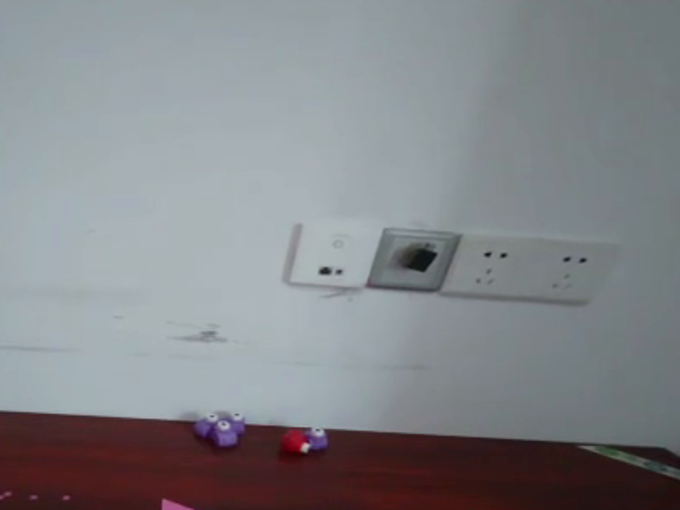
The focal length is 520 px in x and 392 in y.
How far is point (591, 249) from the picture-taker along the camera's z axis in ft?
2.230

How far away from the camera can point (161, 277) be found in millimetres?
599

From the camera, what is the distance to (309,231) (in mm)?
605

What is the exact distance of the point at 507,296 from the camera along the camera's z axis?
68.1cm

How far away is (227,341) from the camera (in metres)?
0.617

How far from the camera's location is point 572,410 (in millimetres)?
730

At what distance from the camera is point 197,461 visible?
1.788 feet

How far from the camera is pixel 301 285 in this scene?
61.7cm

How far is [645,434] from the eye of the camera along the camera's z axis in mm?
768
